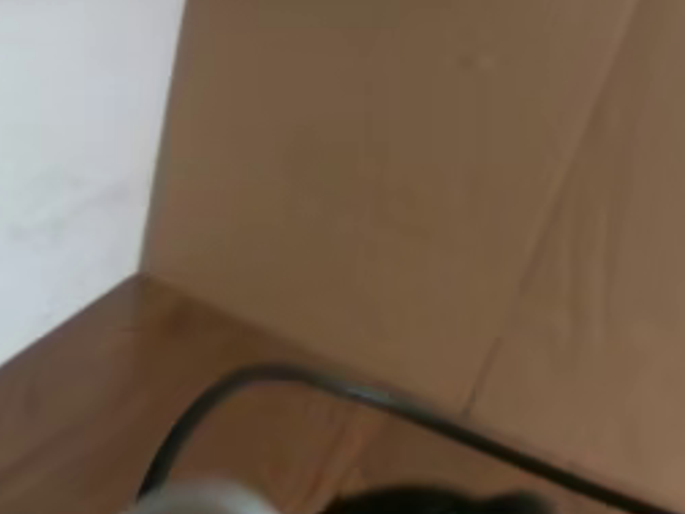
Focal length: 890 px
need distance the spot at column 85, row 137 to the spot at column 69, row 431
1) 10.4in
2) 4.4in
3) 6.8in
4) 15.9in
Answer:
1
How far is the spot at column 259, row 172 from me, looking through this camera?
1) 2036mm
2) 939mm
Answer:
2
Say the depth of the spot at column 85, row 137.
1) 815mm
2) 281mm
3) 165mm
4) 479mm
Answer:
1
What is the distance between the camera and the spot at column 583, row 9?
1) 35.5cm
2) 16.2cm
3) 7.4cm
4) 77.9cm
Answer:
4
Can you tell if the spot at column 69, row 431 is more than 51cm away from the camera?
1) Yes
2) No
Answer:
1
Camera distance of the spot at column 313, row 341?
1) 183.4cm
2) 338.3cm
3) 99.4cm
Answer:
3
